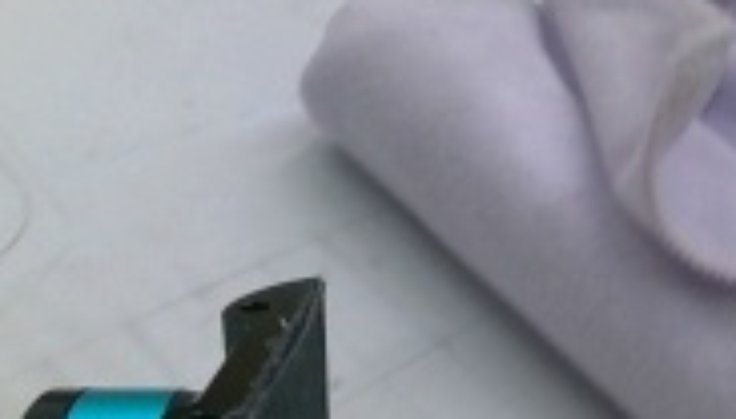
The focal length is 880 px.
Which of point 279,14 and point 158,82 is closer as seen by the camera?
point 158,82

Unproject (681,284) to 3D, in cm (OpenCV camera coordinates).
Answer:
(6.8, 1.6, 18.4)

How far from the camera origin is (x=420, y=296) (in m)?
0.233

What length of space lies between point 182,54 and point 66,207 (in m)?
0.088

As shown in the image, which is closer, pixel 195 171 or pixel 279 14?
pixel 195 171

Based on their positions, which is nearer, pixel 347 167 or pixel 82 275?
pixel 82 275

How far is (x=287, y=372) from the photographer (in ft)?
0.279

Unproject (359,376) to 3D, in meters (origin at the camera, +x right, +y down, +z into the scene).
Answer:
(-0.002, 0.040, 0.208)

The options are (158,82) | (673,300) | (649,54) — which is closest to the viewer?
(673,300)

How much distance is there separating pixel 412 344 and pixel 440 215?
0.034 meters

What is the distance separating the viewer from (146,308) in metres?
0.216

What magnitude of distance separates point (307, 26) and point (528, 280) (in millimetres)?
168

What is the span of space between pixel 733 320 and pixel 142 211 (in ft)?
0.505

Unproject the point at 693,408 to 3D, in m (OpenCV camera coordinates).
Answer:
(0.070, 0.042, 0.178)

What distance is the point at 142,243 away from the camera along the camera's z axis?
23.4cm

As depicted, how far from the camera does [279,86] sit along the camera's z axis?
0.303 m

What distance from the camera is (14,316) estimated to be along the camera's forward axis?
20.8 centimetres

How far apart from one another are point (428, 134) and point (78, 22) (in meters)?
0.151

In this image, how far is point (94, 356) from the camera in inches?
7.96

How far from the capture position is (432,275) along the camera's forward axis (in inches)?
9.42

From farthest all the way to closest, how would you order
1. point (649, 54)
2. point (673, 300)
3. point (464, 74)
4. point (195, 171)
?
point (195, 171)
point (464, 74)
point (649, 54)
point (673, 300)

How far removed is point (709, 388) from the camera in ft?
0.576

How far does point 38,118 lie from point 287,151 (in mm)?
72
